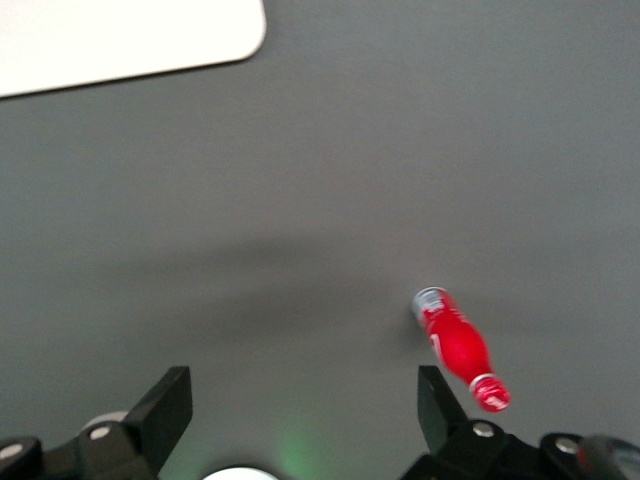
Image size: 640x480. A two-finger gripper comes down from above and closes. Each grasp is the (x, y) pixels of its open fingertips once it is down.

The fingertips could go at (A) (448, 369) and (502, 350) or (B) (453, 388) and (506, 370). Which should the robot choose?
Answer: B

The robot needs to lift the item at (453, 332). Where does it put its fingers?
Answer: [[456, 389], [501, 366]]

